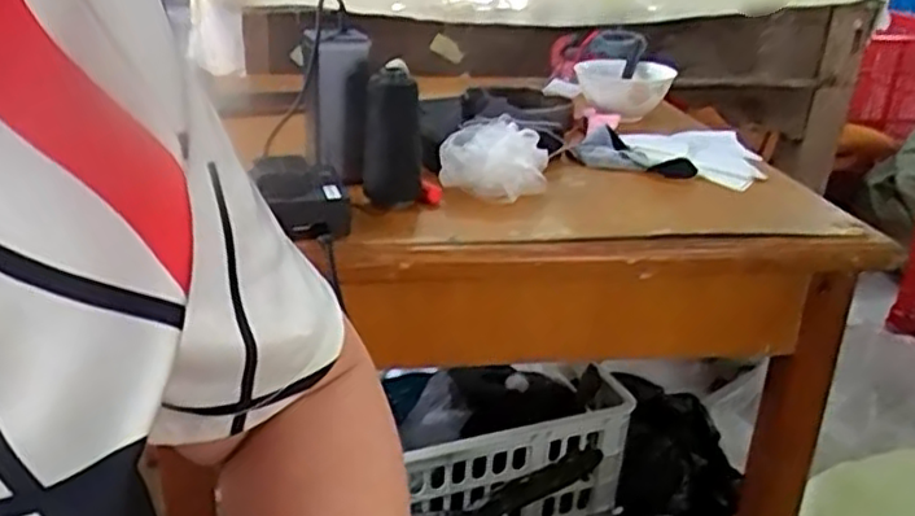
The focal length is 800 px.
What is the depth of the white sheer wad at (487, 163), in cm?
72.7
